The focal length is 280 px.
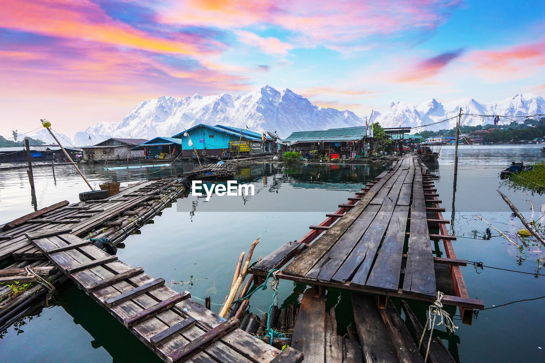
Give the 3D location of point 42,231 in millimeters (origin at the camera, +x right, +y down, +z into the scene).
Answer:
(-6849, 1495, 8213)

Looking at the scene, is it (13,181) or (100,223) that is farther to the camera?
(13,181)

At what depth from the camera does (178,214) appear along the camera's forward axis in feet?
44.7

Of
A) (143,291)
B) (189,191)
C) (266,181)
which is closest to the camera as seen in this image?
(143,291)

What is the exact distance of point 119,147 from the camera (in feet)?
170

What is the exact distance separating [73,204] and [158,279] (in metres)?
10.8

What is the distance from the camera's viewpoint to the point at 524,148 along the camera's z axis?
76834mm

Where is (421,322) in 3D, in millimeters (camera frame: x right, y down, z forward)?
(2807, 2652, 5136)

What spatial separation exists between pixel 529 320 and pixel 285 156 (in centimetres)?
3576

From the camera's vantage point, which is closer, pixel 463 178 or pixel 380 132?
pixel 463 178

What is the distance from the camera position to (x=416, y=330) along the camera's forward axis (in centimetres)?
388

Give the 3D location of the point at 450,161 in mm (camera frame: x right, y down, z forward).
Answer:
(29933, -3366, 46702)

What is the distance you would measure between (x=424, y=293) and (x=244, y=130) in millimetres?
49265

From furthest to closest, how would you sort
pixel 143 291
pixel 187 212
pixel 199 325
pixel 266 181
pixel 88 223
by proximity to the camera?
pixel 266 181, pixel 187 212, pixel 88 223, pixel 143 291, pixel 199 325

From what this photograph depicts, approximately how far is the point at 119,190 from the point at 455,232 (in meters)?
17.3

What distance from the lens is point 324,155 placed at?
42772 millimetres

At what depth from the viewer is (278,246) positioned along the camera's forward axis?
8.76 m

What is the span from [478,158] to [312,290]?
5627 centimetres

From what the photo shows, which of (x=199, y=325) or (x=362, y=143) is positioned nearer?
(x=199, y=325)

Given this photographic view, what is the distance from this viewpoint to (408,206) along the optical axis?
31.5 ft

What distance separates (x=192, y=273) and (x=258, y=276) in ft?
10.3

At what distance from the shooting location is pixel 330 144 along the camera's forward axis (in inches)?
1805

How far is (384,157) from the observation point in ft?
132
